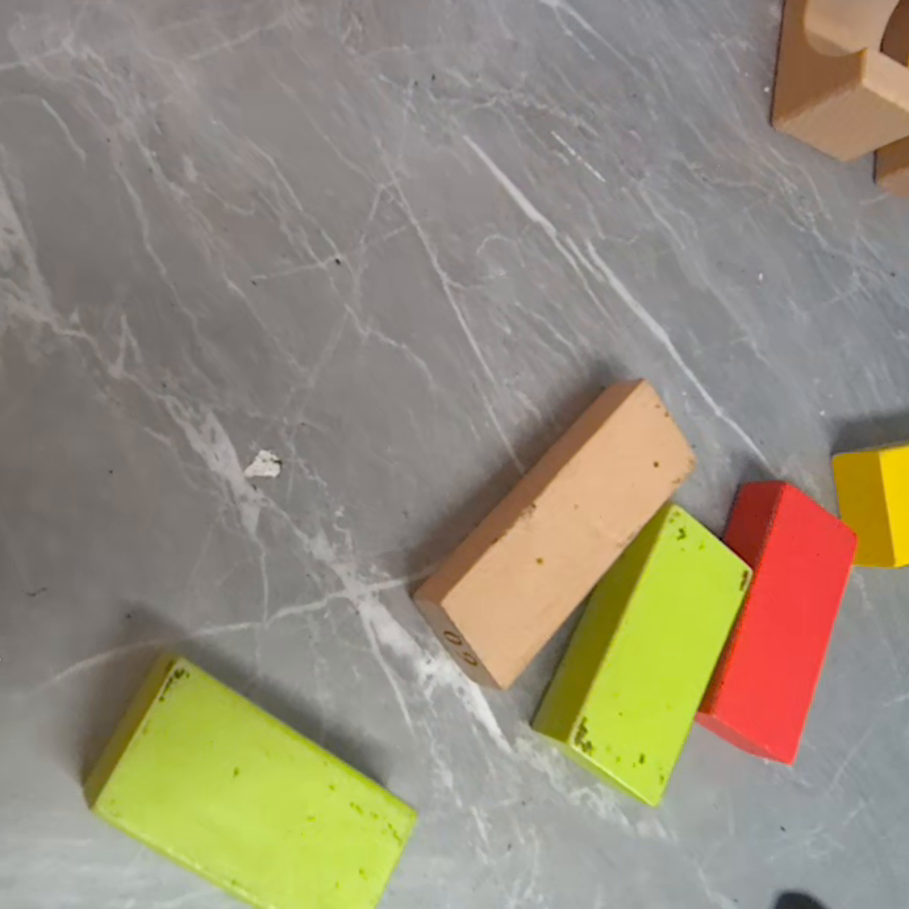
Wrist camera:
### Let me check the distance from the lime green block at <212, 782> to the red block at <800, 546>.
~15.9 centimeters

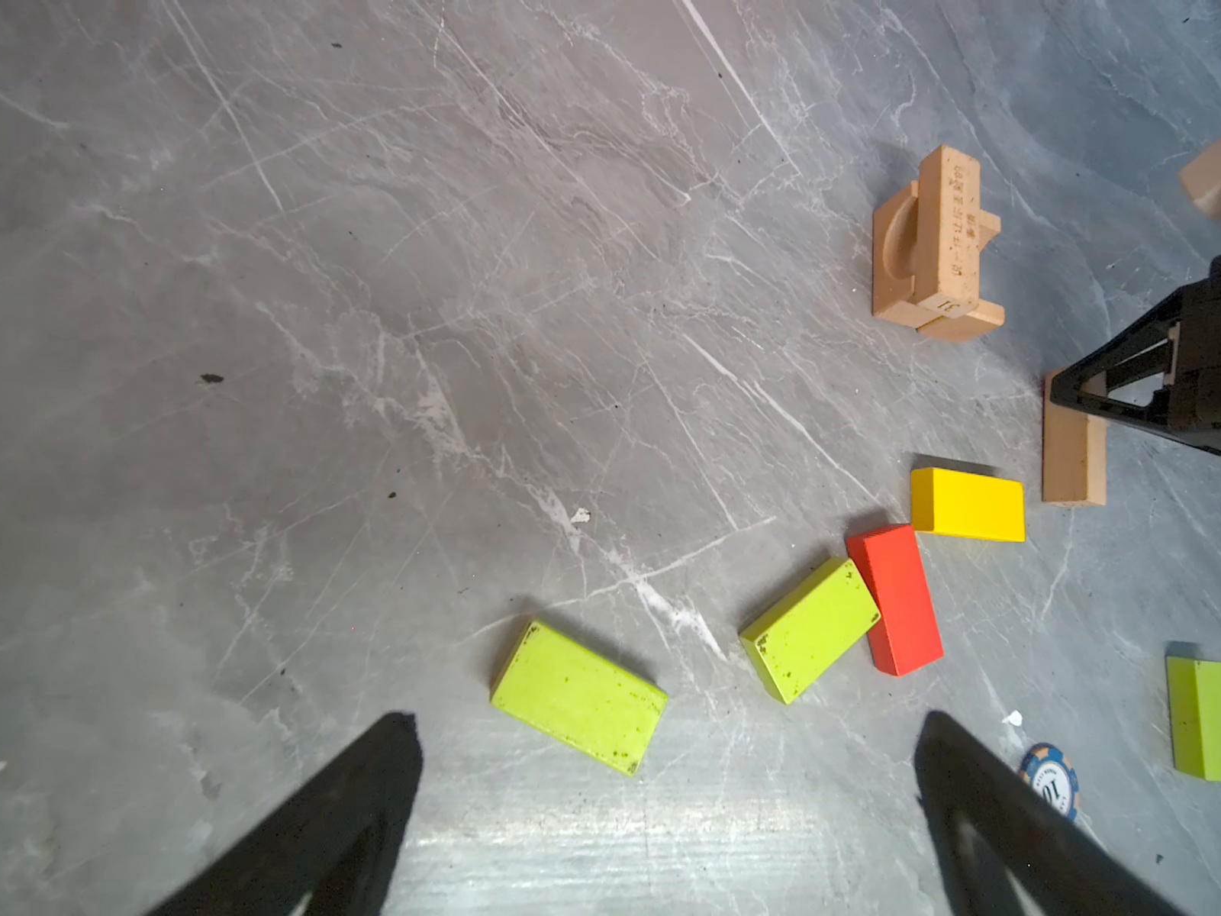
### Let me check the distance from the red block at <907, 646> to the yellow block at <963, 504>.
~7.4 centimeters

